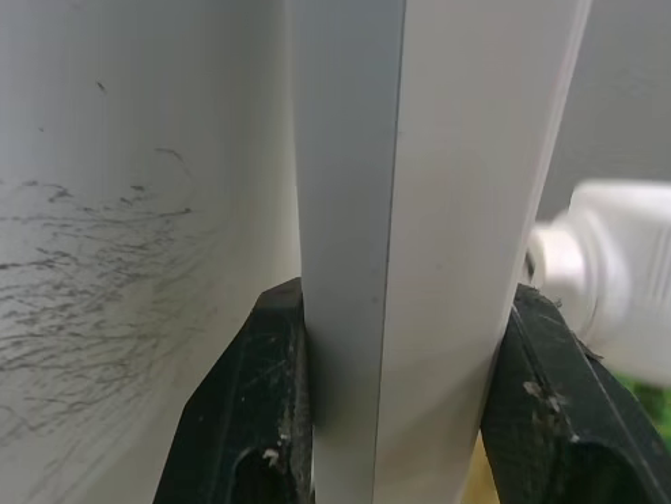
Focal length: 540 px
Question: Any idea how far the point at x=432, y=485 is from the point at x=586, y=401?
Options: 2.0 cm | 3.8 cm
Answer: 3.8 cm

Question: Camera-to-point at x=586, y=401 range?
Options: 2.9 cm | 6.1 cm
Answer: 6.1 cm

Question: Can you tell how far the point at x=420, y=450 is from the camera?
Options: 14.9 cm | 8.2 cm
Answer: 8.2 cm

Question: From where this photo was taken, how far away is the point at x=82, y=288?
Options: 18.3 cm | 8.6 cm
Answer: 8.6 cm

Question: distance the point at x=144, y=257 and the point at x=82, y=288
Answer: 1.3 cm

